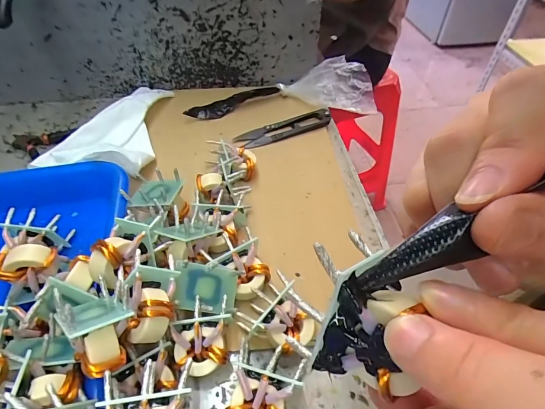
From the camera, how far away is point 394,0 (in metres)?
0.735

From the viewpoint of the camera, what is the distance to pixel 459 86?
175.4 centimetres

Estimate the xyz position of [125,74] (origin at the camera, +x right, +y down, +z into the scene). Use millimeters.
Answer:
(-161, -143, 386)

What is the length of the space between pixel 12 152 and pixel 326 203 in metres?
0.301

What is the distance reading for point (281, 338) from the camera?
0.200 m

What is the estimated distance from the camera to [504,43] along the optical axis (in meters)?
1.132

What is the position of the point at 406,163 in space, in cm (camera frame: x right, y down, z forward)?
(55.8, -17.0, 146.7)

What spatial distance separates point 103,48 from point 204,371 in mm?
334

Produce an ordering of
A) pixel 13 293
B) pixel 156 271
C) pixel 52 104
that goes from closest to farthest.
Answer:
pixel 156 271 < pixel 13 293 < pixel 52 104

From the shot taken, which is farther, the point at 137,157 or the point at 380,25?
the point at 380,25

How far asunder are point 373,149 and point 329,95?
0.830 meters

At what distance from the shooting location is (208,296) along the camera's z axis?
0.688 feet

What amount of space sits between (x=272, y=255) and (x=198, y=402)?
105 mm

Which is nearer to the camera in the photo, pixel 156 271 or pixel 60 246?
pixel 156 271

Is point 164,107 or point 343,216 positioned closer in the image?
point 343,216

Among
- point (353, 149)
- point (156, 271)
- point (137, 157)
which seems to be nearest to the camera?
point (156, 271)

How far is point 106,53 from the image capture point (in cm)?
36.6

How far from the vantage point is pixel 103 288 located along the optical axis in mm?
183

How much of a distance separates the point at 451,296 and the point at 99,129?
33.1 cm

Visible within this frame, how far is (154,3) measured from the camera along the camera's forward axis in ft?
1.104

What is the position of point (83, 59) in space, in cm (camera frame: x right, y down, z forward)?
(-19.8, -15.2, 36.9)

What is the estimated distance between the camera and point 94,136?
32.5cm

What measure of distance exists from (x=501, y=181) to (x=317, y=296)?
16.2cm
